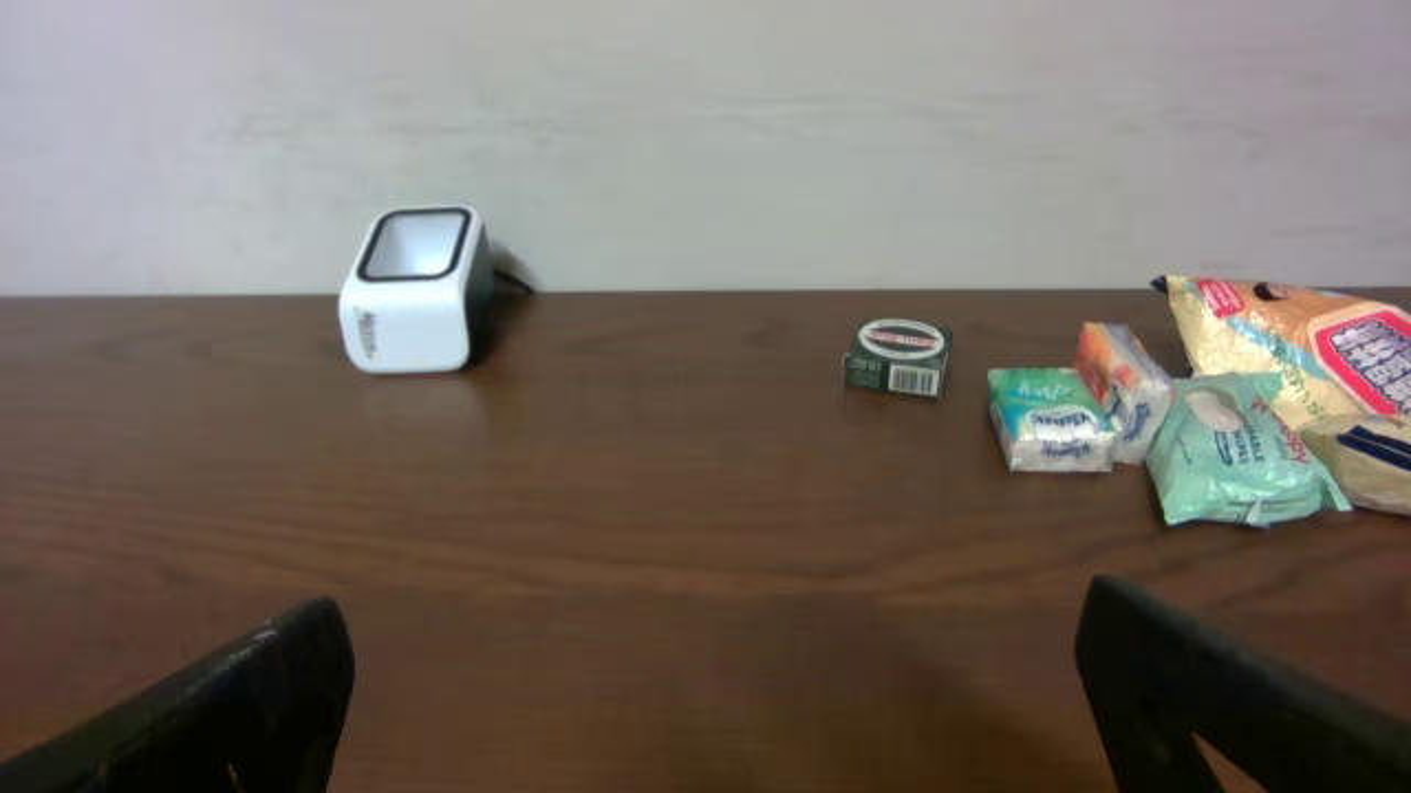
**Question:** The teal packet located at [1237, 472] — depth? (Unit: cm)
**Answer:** approximately 34.1 cm

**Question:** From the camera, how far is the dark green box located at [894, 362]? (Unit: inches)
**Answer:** approximately 17.9 in

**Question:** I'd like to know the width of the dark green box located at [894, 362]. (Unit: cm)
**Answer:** approximately 6.2 cm

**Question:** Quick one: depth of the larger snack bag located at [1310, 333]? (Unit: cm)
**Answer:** approximately 42.5 cm

